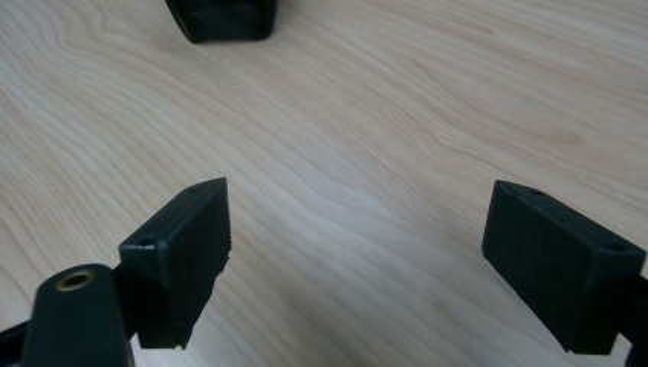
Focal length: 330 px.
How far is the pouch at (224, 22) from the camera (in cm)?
20.5
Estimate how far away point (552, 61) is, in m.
0.198
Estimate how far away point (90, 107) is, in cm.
19.0
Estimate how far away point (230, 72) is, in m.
0.203
